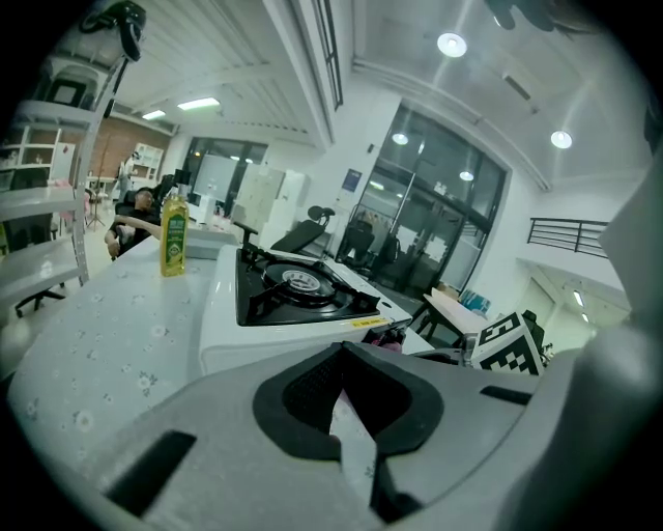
How far off is the point at (385, 187) from whoever took this picture? No need to be exact.
3.2 m

camera to the point at (355, 139) distance pls
No need to be exact.
2.8 m

Say which is nearer to the lens: the stove at (295, 296) or the point at (217, 154).
The stove at (295, 296)

Which is more close to camera, the point at (232, 203) or the point at (284, 185)?
The point at (284, 185)

How far away does the point at (451, 147) sit from the point where this was shot? No need to be exact.
2.9 m

Give me the range from the camera to the point at (212, 226). No need to be exact.
3.3 m

